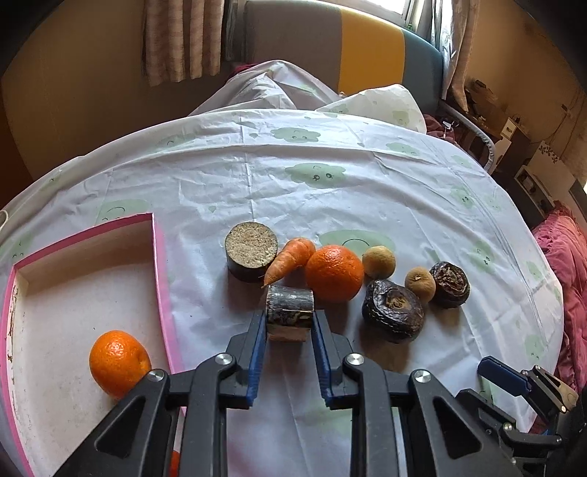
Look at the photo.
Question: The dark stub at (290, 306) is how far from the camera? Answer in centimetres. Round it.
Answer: approximately 11 centimetres

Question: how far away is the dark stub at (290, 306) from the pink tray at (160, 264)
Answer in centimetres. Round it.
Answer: approximately 9 centimetres

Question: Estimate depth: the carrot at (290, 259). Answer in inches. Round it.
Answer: approximately 6 inches

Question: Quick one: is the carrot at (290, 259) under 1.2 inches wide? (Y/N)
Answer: Y

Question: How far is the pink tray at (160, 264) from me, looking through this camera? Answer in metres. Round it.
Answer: approximately 0.13 metres

